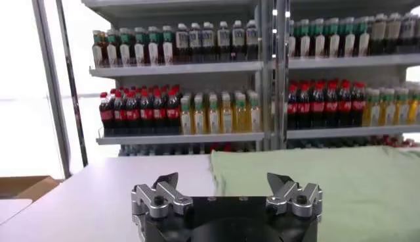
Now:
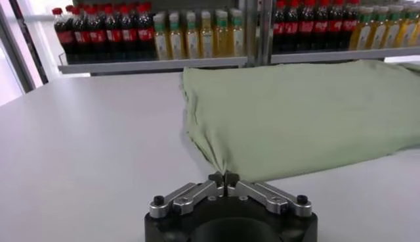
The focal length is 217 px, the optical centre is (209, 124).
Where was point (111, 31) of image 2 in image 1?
[144, 110]
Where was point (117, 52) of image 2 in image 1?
[147, 128]
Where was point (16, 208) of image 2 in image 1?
out of view
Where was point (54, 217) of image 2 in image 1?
out of view
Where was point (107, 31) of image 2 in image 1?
[141, 110]
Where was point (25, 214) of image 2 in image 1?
out of view
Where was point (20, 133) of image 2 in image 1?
[69, 214]
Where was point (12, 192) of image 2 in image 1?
out of view
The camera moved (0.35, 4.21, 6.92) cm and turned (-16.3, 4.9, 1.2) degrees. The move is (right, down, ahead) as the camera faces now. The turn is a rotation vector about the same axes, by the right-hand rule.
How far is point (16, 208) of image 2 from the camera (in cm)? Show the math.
Match in image 1: out of view, so can't triangulate
Estimated depth ≈ 21.2 cm
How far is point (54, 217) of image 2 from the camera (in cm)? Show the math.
Match in image 1: out of view, so can't triangulate
Estimated depth ≈ 20.2 cm
